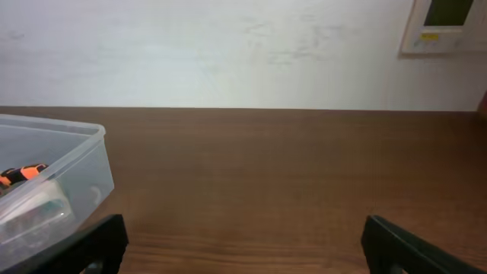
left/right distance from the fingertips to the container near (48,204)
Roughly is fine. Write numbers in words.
left by twenty centimetres
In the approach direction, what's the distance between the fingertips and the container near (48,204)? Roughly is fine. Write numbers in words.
thirteen centimetres
